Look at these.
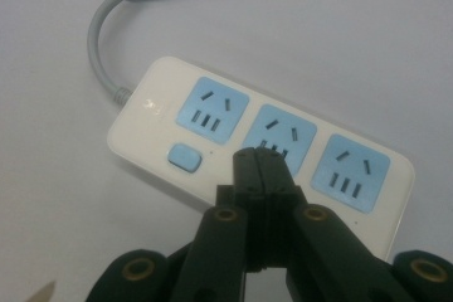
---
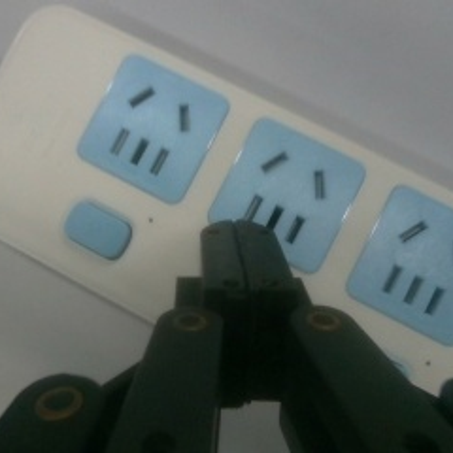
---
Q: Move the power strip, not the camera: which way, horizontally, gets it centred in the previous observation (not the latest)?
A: right
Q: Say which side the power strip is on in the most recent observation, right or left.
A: left
